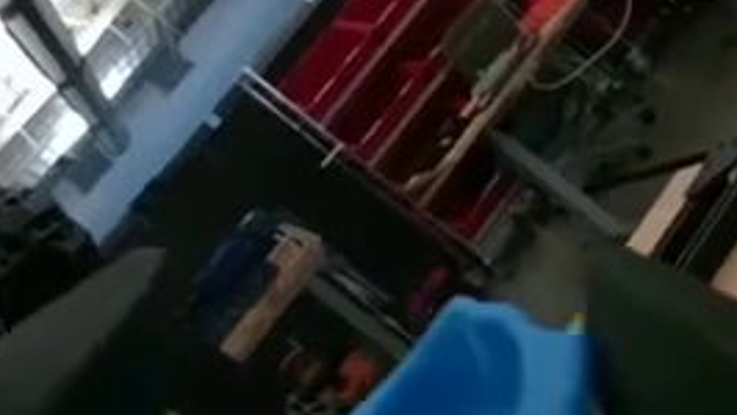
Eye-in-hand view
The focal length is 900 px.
Q1. Estimate the camera's range to the point at column 436, row 17. Measure in feet. Answer in JSON.
A1. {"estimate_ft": 14.0}

Q2. Estimate the camera's range to the point at column 347, row 62. Measure in feet. Answer in JSON.
A2. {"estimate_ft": 13.9}

Q3. Estimate the camera's range to the point at column 416, row 42. Measure in feet. Answer in JSON.
A3. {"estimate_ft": 13.9}

Q4. Estimate the camera's range to the point at column 519, row 98. Measure in feet. Answer in JSON.
A4. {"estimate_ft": 11.9}

Q5. Estimate the camera's range to the point at column 336, row 42. Measure in feet. Answer in JSON.
A5. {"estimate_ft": 14.1}

